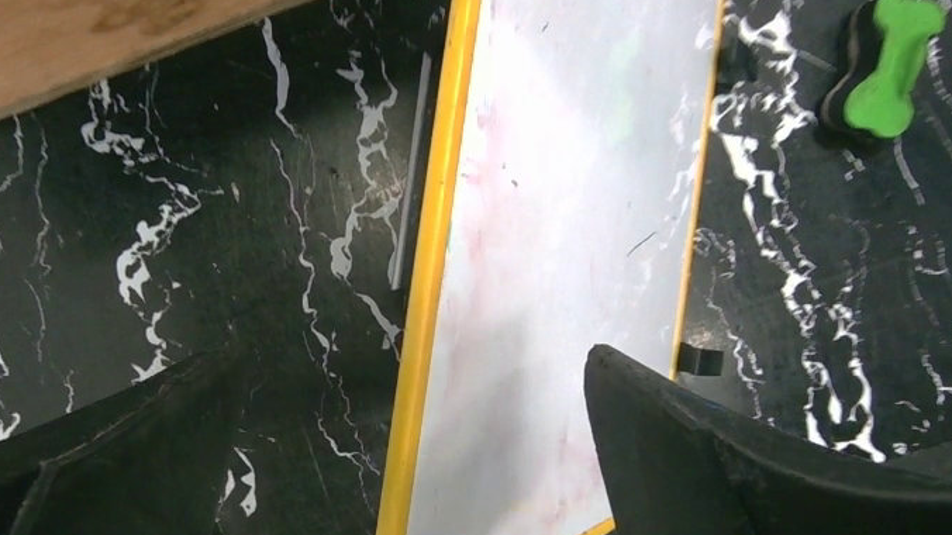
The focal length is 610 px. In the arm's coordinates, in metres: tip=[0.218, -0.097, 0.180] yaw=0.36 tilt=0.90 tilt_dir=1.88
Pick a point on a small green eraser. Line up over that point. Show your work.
Small green eraser: pixel (907, 17)
Going straight down, the gripper lands at: (411, 352)
Gap right in the image ≈ 0.259 m
Gap up in the image ≈ 0.156 m
Image right, in the arm's axes = (cos(yaw), sin(yaw)) = (cos(0.36), sin(0.36)) = (0.936, 0.352)
Image up, in the arm's axes = (-sin(yaw), cos(yaw)) = (-0.352, 0.936)
Move = gap right × image right + gap up × image up = 0.259 × (0.936, 0.352) + 0.156 × (-0.352, 0.936) = (0.188, 0.237) m
Goal = tip + move = (0.218, -0.097) + (0.188, 0.237) = (0.406, 0.140) m
Distance to move = √(0.188² + 0.237²) = 0.303 m
Lined up before the move (within 0.02 m)? 0.303 ≥ 0.02, so no
